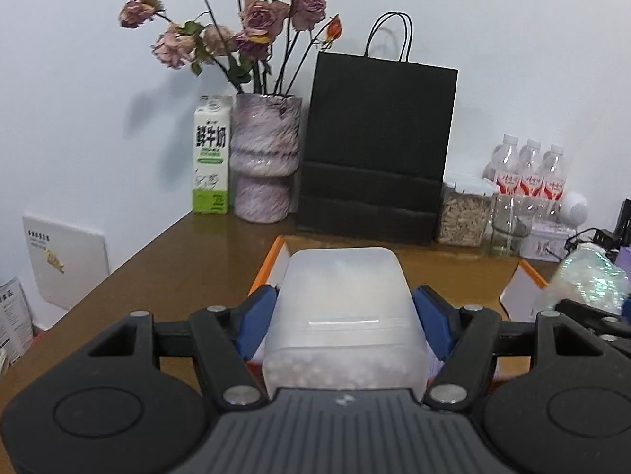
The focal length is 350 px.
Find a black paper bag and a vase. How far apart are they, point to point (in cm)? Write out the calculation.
Black paper bag: pixel (378, 144), depth ≈ 62.4 cm
Vase: pixel (267, 158), depth ≈ 62.7 cm
Gap in the image plane ≈ 20.2 cm
Depth gap = 62.7 − 62.4 = 0.3 cm
Total distance = √(gap in the image plane² + depth gap²) = √(20.2² + 0.3²) = 20.2 cm
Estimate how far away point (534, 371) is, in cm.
6.1
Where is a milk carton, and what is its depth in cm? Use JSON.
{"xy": [213, 156], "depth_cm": 65.6}
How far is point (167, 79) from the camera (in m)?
0.71
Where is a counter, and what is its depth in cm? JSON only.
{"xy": [160, 281], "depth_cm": 42.5}
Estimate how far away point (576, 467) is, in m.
0.03
